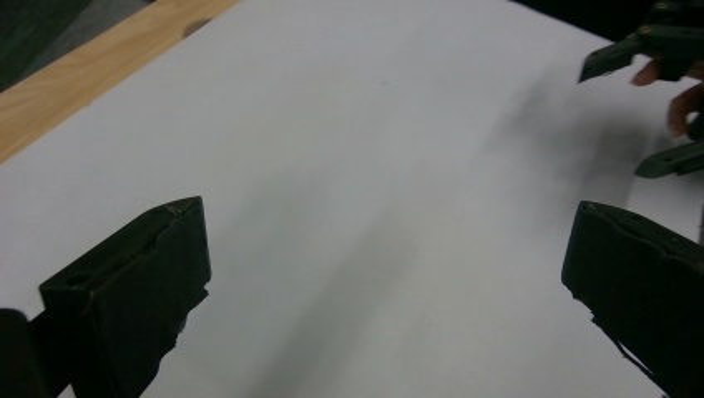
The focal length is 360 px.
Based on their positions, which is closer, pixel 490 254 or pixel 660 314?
pixel 660 314

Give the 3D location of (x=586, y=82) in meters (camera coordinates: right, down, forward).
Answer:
(0.251, -0.124, 0.378)

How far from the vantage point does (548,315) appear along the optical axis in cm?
25.4

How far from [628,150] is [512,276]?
0.189 m

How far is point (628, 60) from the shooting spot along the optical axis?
0.265 m

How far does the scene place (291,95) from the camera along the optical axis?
0.335 meters

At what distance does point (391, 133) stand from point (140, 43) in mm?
276

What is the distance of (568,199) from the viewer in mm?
304

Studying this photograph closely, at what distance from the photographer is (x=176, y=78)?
1.089ft

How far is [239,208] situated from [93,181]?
11.4cm

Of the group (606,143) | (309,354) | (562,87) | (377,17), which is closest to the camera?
(309,354)

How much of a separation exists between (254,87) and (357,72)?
10.2 cm

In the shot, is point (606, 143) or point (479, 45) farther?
point (479, 45)

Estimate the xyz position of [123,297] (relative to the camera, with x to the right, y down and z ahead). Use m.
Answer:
(-0.038, 0.017, 0.060)

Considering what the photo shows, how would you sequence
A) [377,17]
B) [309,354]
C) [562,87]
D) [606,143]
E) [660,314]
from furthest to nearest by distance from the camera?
[377,17] > [562,87] > [606,143] > [309,354] > [660,314]

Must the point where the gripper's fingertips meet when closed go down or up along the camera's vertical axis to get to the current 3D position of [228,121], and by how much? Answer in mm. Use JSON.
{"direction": "up", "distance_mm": 73}

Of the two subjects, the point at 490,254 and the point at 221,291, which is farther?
the point at 490,254

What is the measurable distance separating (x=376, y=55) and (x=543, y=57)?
0.187 m

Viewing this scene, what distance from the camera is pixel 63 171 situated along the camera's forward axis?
0.275m

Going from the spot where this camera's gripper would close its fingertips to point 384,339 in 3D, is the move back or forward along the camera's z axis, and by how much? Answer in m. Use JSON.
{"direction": "forward", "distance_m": 0.124}

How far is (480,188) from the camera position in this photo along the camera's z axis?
0.993 feet

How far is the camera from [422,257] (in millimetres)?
267

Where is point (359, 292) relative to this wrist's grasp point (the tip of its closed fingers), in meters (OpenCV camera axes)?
(-0.004, 0.059, 0.138)

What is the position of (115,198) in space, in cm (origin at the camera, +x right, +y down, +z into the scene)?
(-17.6, 0.0, 26.8)

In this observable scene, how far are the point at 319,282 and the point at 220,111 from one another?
0.178m

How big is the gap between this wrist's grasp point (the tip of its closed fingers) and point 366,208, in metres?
0.171

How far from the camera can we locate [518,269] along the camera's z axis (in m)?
0.269
